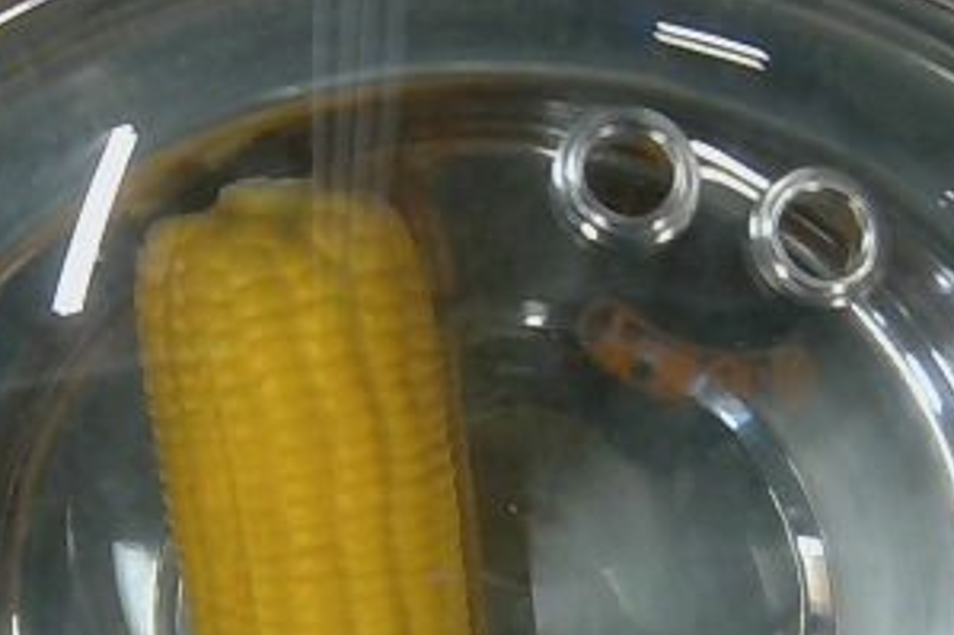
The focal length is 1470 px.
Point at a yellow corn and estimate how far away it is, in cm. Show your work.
Pixel: (291, 343)
Edges: (169, 519), (458, 465)
Apparent size = √((458 − 169)² + (519 − 465)²) = 294 px
True size ≈ 4.9 cm
Depth = focal length × true size ÷ apparent size = 1470 × 4.9 ÷ 294 = 24.5 cm
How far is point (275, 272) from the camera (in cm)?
22.1
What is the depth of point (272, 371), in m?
0.229
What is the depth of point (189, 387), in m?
0.231
